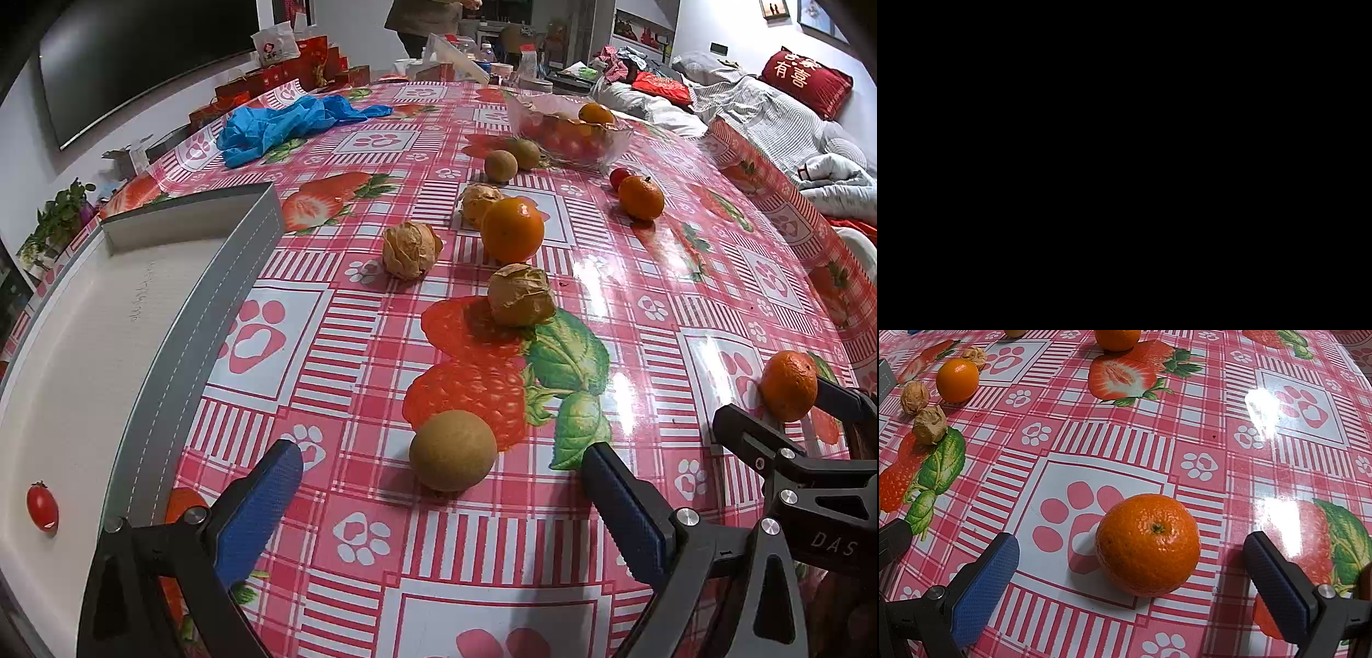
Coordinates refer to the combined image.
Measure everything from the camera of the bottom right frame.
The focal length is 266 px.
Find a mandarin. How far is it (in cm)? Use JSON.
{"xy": [1149, 544], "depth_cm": 8.2}
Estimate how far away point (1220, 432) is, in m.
0.153
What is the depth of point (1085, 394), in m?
0.174
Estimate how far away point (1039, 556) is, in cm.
11.1
